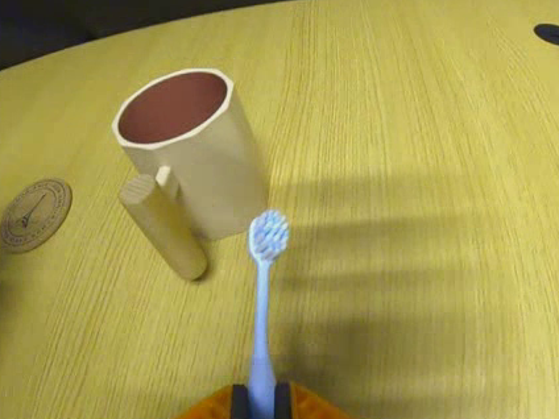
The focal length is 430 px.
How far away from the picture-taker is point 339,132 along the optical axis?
1.089 ft

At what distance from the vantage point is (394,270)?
0.808 ft

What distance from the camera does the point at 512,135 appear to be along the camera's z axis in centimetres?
29.2

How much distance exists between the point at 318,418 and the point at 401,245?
0.162 meters

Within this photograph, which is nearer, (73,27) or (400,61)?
(400,61)

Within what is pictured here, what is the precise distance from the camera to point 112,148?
0.388 meters

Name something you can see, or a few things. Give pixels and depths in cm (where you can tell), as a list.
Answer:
- table (466, 251): 24.3 cm
- pale blue toothbrush (265, 302)
- round brown coaster (33, 215): 35.0 cm
- cream cup (201, 157): 23.3 cm
- yellow wood-grain bench (533, 251): 23.1 cm

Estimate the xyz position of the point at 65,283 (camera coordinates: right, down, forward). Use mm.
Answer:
(-164, 66, 293)

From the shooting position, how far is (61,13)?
19.80 inches

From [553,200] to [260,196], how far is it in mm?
206

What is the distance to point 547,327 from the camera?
19.9cm

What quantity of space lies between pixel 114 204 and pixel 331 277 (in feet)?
0.644

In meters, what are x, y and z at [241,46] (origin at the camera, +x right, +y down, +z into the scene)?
(-0.042, -0.214, 0.458)

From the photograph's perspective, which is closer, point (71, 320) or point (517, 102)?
point (71, 320)

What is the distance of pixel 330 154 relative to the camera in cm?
31.8

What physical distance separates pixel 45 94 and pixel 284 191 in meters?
0.431

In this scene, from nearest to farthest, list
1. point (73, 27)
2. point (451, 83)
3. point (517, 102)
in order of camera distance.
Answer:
point (517, 102) → point (451, 83) → point (73, 27)

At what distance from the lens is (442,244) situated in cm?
25.0
